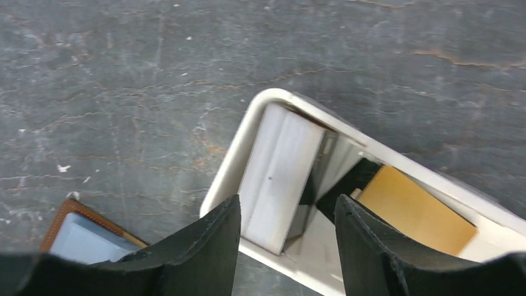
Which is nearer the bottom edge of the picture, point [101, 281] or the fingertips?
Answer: point [101, 281]
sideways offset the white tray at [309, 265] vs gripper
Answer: 0.6 in to the right
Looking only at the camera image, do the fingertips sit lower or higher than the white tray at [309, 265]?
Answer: higher
